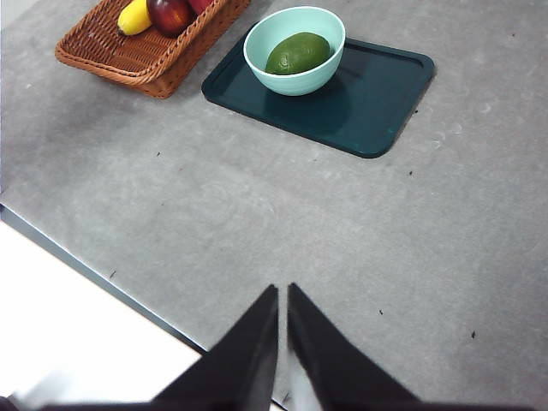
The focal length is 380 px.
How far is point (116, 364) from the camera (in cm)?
35.7
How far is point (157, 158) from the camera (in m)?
0.474
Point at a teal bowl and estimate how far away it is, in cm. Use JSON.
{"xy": [282, 75], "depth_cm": 42.3}
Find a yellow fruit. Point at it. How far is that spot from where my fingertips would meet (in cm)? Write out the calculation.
Where the fingertips would meet: at (283, 297), depth ≈ 12.3 cm
Yellow fruit: at (134, 16), depth ≈ 55.9 cm
Ahead = object depth - fingertip depth = 55.9 - 12.3 = 43.6 cm
Right of the fingertips ≈ -21.1 cm
Down from the fingertips ≈ -30.0 cm
Straight-line distance = √(ahead² + right² + down²) = √(43.6² + (-21.1)² + (-30.0)²) = 57.0 cm
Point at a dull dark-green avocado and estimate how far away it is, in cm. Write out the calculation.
Pixel: (297, 53)
Edge pixels: (267, 64), (328, 43)
Size in the image = √((328 - 267)² + (64 - 43)²) = 65 px
Actual size ≈ 7.6 cm
Depth = focal length · actual size / size in the image = 380 · 7.6 / 65 = 44.4 cm
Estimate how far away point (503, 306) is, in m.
0.323
